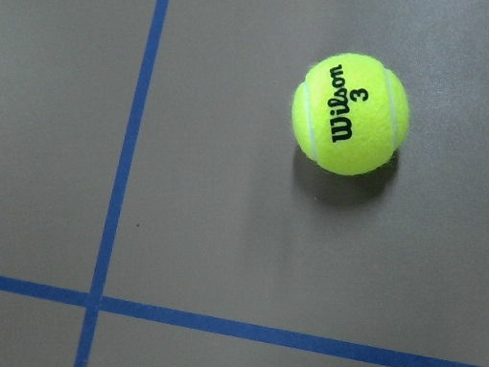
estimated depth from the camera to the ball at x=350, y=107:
232 mm
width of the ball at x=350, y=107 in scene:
64 mm
